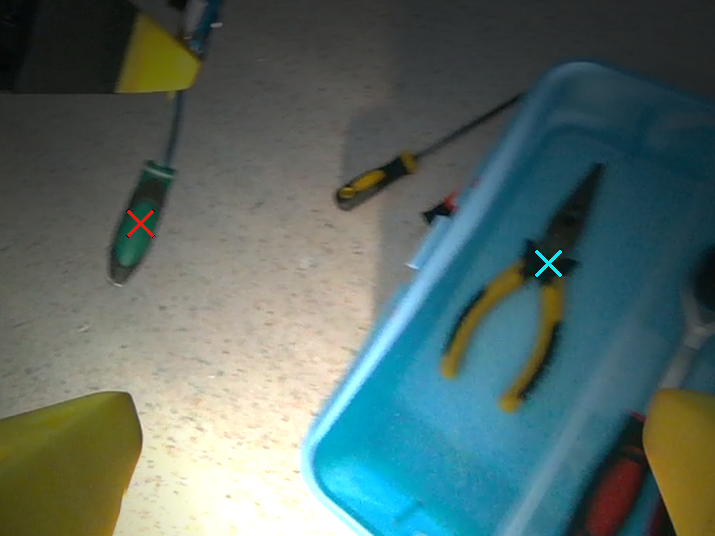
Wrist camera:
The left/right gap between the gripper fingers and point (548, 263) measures 3.8 inches right.
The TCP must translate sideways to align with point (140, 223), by 4.7 inches left.
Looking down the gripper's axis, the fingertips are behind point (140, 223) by 6.1 inches.
